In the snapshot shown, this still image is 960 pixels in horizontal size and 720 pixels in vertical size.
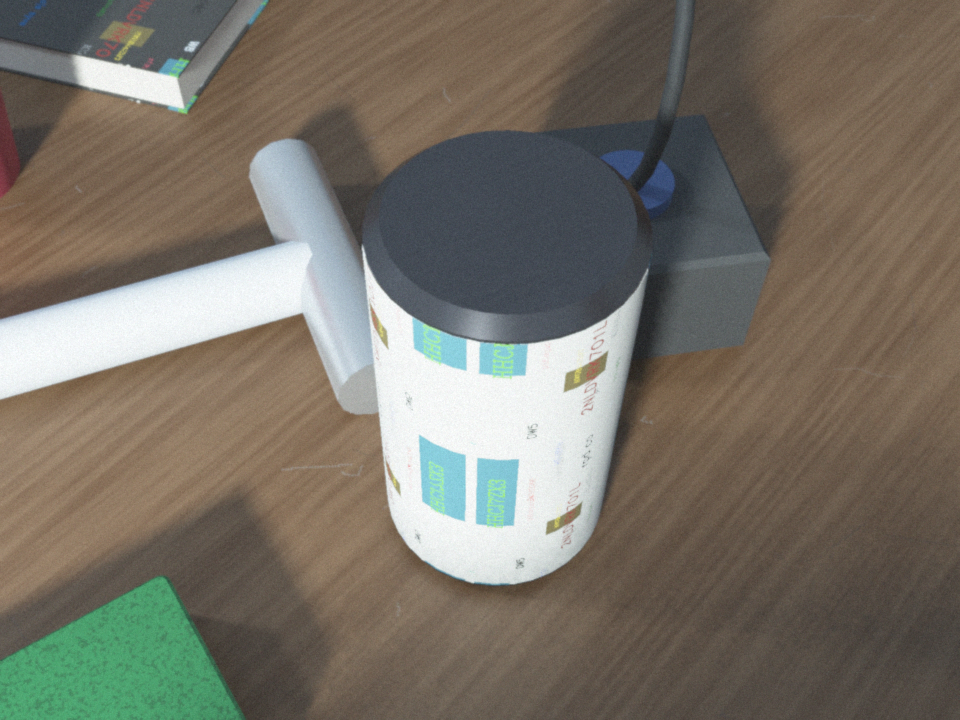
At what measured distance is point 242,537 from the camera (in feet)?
1.094

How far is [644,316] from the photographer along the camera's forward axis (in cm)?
35.7

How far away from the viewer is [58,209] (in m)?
0.418

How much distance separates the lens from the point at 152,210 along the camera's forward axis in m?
0.418

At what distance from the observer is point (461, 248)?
0.790 feet

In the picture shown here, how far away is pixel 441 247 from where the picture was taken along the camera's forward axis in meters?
0.241

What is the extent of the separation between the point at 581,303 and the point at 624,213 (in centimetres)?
2.9

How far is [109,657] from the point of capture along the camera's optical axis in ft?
0.933

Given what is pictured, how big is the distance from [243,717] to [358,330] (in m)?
0.125

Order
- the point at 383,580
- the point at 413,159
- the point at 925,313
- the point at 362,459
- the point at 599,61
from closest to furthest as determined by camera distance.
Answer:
the point at 413,159 → the point at 383,580 → the point at 362,459 → the point at 925,313 → the point at 599,61

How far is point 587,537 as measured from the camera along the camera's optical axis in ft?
1.072

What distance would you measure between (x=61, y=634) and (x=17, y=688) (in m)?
0.016

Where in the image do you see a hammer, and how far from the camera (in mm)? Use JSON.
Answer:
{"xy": [222, 295], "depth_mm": 362}

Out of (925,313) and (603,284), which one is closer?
(603,284)

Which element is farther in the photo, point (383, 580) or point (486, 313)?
point (383, 580)

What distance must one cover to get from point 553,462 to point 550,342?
0.162 ft

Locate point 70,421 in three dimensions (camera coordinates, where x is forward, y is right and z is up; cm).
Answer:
(35.9, -13.3, -2.0)

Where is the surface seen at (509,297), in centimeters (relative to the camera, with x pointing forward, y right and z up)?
(23.2, 0.6, 1.3)
